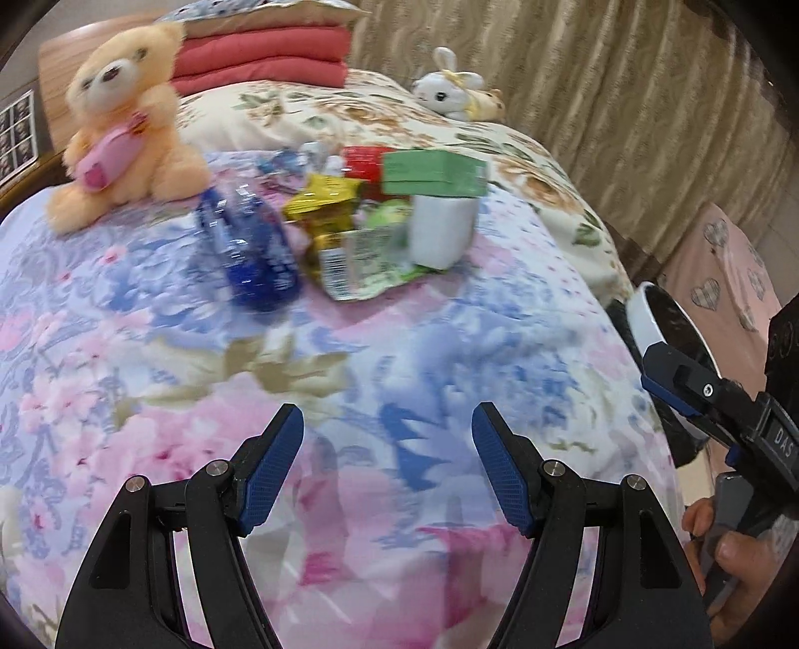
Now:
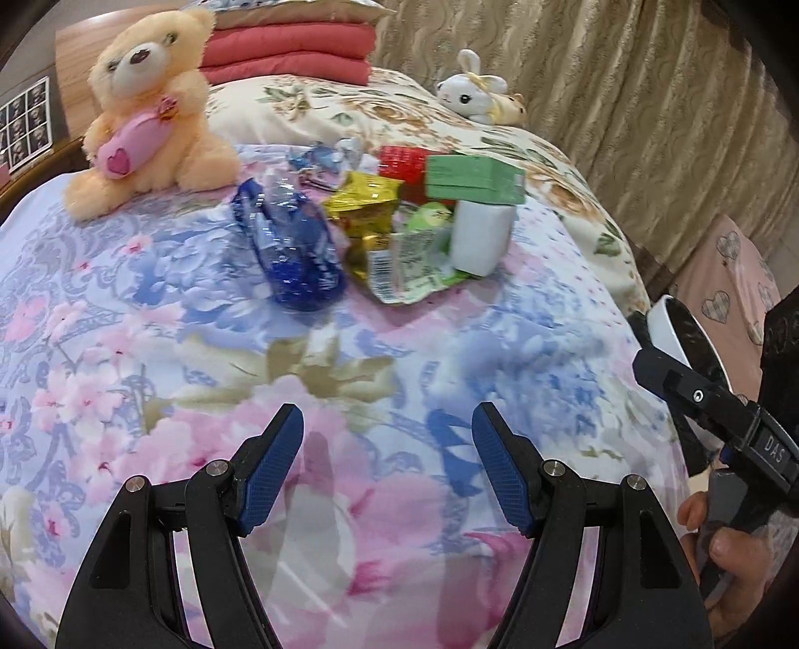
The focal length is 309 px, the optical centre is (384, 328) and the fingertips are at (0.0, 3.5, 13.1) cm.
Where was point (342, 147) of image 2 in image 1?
[307, 150]
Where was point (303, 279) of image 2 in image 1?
[260, 281]
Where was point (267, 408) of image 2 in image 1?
[226, 404]
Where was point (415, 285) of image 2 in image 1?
[371, 281]
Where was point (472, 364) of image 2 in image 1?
[429, 357]
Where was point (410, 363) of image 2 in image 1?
[364, 358]
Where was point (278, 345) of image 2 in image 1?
[236, 345]
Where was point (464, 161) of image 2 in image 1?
[418, 156]
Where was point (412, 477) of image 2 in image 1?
[363, 470]
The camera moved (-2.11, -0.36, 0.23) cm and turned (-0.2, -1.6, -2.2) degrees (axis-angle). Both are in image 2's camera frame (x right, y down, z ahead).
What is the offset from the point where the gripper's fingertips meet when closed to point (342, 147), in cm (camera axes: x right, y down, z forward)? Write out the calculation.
In image 1: (307, 150)
Lens distortion: too large to triangulate
Depth by eye ≈ 25.2 cm
Right of the camera ≈ -3.9 cm
Down from the camera ≈ -17.0 cm
Offset = (right, down, depth) - fingertips = (-3.9, -17.0, 25.2) - (0.0, 3.5, 13.1) = (-3.9, -20.5, 12.1) cm
Between the fingers? no
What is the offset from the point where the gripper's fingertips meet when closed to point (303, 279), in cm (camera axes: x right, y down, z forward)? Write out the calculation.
In image 1: (260, 281)
Lens distortion: too large to triangulate
Depth by eye ≈ 16.3 cm
Right of the camera = (x - centre x) · depth / focal length = (303 - 384) · 16.3 / 309 = -4.3 cm
Down from the camera = (y - centre y) · depth / focal length = (279 - 328) · 16.3 / 309 = -2.6 cm
Offset = (right, down, depth) - fingertips = (-4.3, -2.6, 16.3) - (0.0, 3.5, 13.1) = (-4.3, -6.1, 3.2) cm
Between the fingers? no
